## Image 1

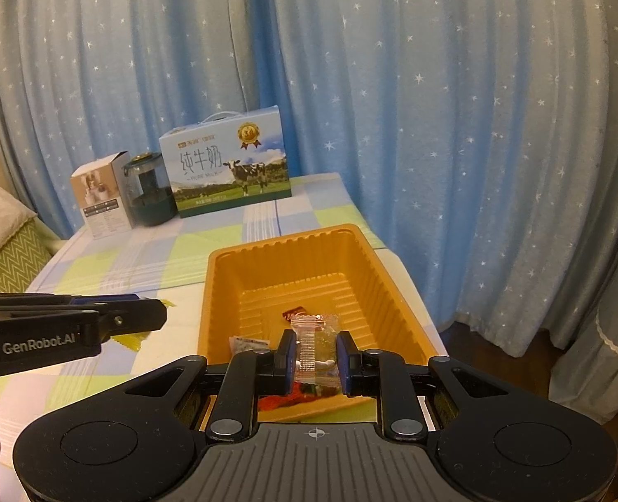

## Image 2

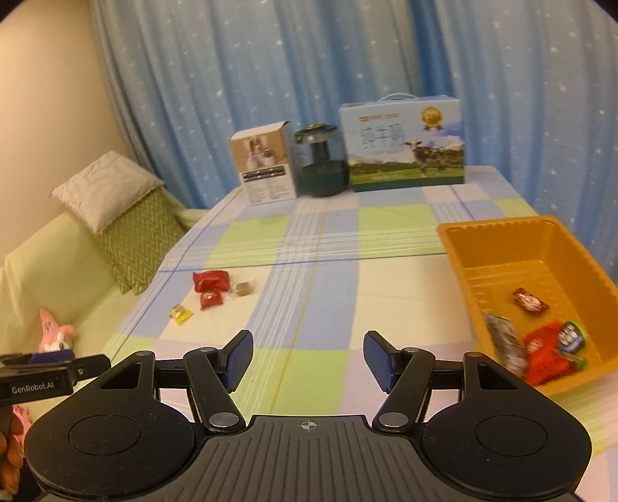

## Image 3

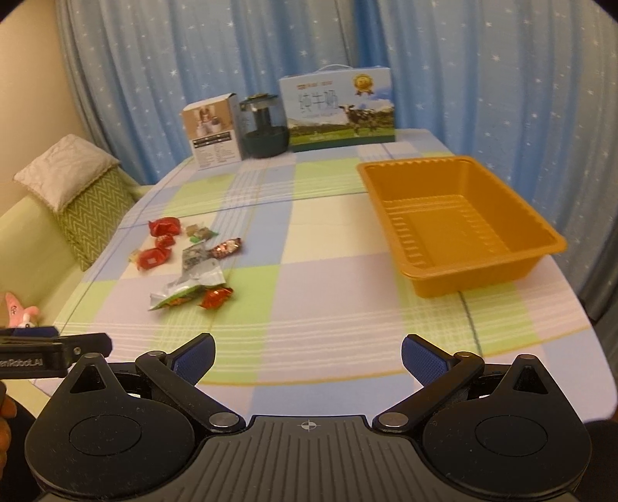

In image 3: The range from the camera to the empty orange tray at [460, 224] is 0.394 meters.
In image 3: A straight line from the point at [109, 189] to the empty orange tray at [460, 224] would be 1.404 meters long.
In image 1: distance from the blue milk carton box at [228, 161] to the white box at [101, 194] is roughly 0.339 meters
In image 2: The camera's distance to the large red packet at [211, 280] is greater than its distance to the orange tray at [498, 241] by 0.102 meters.
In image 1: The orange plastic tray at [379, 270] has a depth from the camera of 0.357 meters.
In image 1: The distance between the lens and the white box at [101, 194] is 0.630 meters.
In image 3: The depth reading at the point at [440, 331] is 0.270 meters.
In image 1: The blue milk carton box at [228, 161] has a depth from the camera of 0.649 meters.
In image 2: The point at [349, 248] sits 0.490 meters from the camera.
